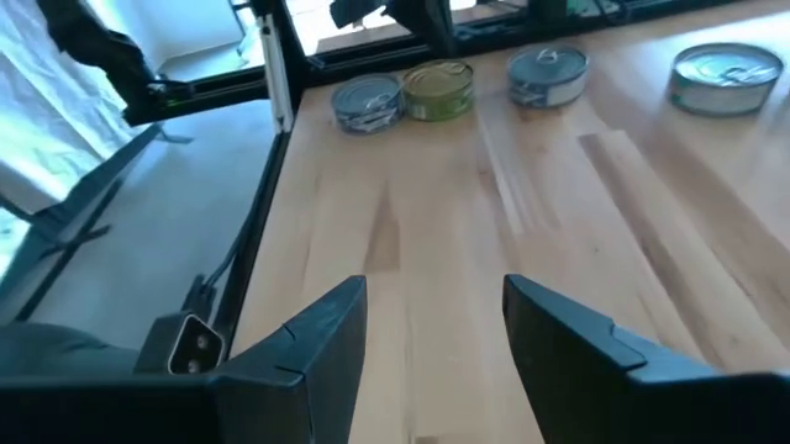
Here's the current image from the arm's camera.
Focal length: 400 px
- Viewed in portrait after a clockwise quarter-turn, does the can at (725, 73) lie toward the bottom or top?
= bottom
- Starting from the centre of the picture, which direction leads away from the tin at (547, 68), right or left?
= left
